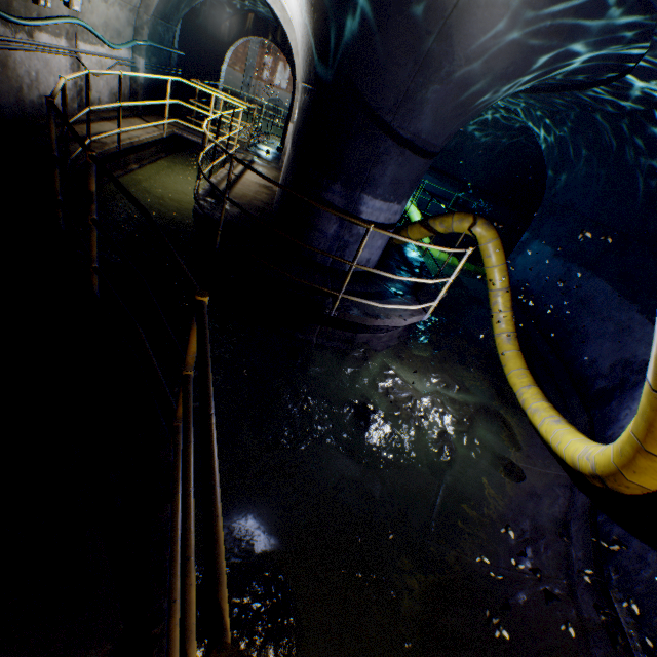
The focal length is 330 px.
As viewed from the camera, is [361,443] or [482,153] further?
[482,153]

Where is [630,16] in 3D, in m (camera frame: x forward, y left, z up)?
(3.10, -2.85, 2.94)

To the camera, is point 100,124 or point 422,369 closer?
point 422,369

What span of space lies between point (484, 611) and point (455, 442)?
1.90m

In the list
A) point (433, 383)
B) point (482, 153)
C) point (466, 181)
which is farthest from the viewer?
point (466, 181)

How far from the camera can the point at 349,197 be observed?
16.3 ft

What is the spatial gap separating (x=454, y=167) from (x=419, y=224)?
7400 mm

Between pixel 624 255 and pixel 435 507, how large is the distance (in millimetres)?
6388

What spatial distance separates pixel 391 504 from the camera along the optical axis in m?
3.62

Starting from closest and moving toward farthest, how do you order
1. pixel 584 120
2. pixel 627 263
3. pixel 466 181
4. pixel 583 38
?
pixel 583 38 < pixel 627 263 < pixel 584 120 < pixel 466 181

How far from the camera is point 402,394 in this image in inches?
182

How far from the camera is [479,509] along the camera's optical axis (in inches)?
149

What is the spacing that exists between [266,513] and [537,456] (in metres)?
4.00

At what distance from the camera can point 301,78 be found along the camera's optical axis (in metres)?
5.39

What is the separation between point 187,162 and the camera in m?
10.6

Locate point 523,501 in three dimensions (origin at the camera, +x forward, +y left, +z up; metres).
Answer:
(3.98, -2.36, -2.10)

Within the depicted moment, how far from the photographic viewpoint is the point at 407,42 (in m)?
3.62

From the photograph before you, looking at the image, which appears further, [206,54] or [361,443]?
[206,54]

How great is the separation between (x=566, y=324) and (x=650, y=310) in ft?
6.17

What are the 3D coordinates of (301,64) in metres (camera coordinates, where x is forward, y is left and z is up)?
(5.22, 0.43, 4.20)

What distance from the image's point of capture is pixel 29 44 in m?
5.46

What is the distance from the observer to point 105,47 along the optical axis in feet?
24.7

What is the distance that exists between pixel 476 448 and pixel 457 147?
11458 mm
